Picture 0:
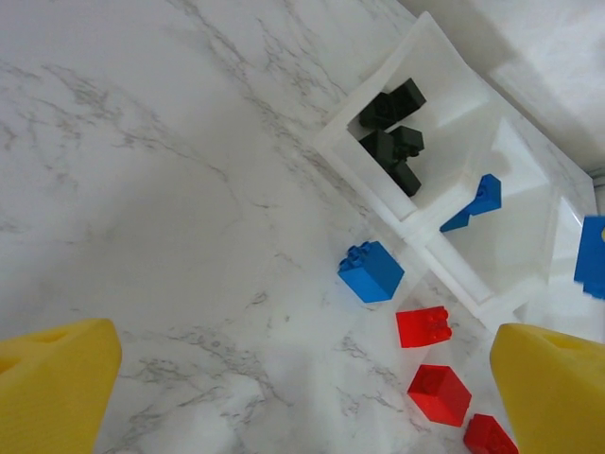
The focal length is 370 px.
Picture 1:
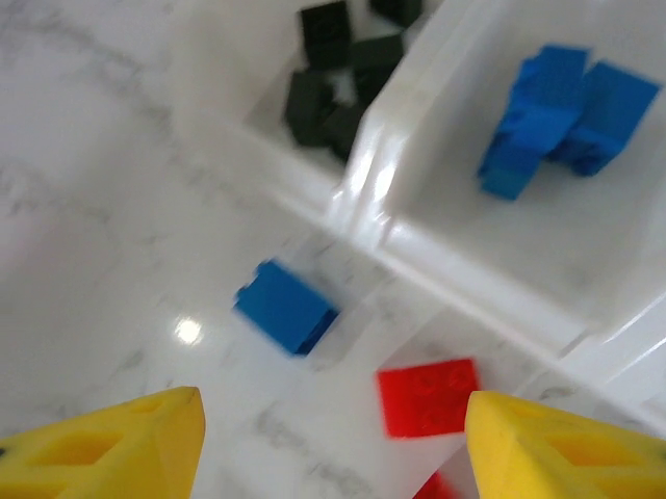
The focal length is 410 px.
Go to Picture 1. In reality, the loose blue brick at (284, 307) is 3 centimetres wide.
